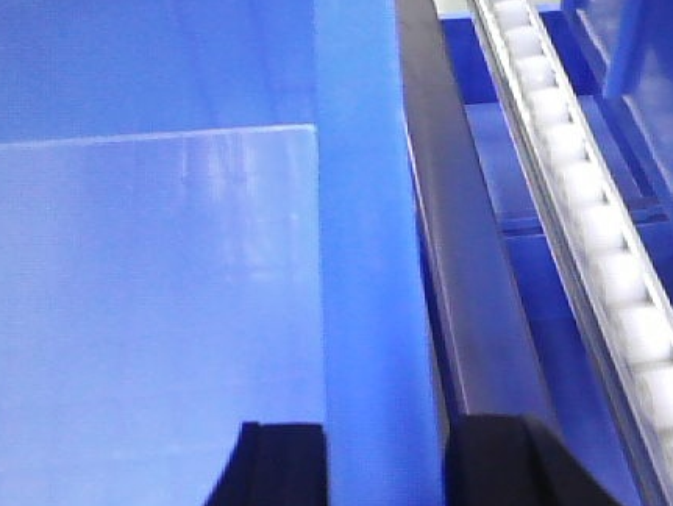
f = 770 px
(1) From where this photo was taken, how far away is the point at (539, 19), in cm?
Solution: Depth: 59.0 centimetres.
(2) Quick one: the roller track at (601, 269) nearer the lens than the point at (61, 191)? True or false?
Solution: false
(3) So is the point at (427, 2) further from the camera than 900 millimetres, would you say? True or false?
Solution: false
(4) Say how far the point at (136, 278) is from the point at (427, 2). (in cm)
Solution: Somewhere around 22.4 centimetres.
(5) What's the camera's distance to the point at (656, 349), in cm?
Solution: About 38.1 centimetres from the camera.
